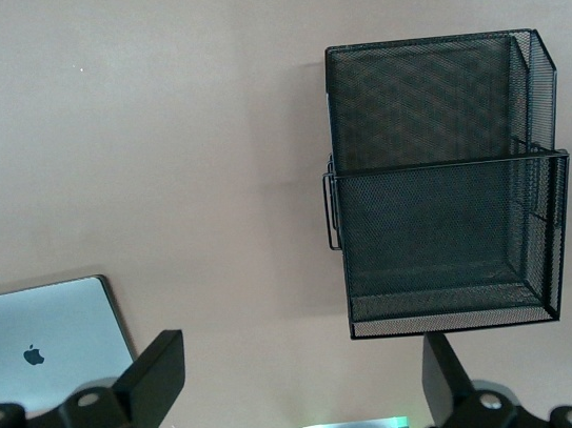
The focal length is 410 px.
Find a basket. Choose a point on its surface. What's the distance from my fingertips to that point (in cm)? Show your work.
Where the fingertips would meet: pixel (307, 343), depth ≈ 16.4 cm
Basket: pixel (445, 180), depth ≈ 57.8 cm
Ahead = object depth - fingertip depth = 57.8 - 16.4 = 41.4 cm
Right of the fingertips ≈ 16.8 cm
Down from the fingertips ≈ -8.1 cm
Straight-line distance = sqrt(ahead^2 + right^2 + down^2) = sqrt(41.4^2 + 16.8^2 + (-8.1)^2) = 45.4 cm
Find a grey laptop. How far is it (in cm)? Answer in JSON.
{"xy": [61, 341], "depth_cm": 64.1}
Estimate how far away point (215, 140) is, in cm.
56.8
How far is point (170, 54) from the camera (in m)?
0.537
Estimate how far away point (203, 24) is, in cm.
52.7
